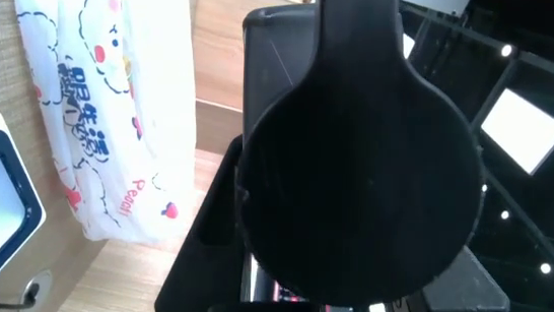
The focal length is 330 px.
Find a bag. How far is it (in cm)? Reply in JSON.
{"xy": [107, 40], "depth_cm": 28.8}
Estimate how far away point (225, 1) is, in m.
0.778
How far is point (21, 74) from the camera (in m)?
0.303
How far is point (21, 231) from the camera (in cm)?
24.8
